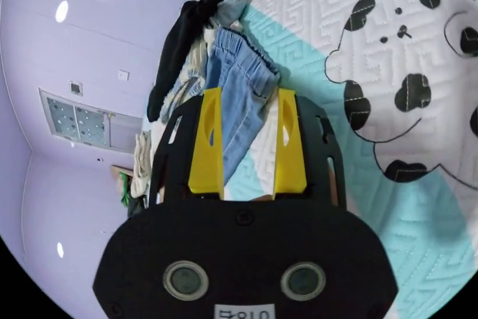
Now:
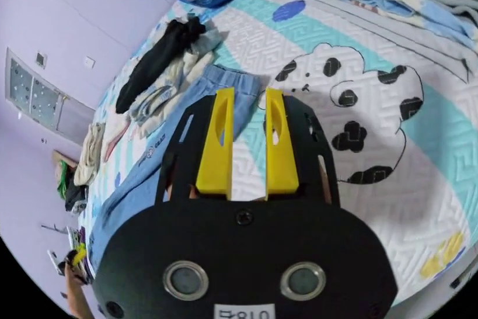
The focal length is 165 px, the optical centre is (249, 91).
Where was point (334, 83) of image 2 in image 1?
[445, 18]
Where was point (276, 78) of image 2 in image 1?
[347, 27]
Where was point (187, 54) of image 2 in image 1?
[206, 31]
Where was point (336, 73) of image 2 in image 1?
[441, 3]
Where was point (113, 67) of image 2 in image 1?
[148, 72]
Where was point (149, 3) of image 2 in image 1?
[164, 0]
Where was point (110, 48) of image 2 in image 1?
[140, 55]
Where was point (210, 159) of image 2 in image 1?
moved
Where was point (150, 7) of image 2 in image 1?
[166, 3]
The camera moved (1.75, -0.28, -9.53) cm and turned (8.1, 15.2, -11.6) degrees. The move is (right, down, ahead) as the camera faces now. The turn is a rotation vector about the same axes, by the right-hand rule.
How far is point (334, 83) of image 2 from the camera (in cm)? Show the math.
Match in image 1: (445, 18)
Lens distortion: too large to triangulate
Depth ≈ 18.9 cm
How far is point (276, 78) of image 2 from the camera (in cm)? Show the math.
Match in image 1: (347, 27)
Lens distortion: too large to triangulate
Depth ≈ 24.6 cm
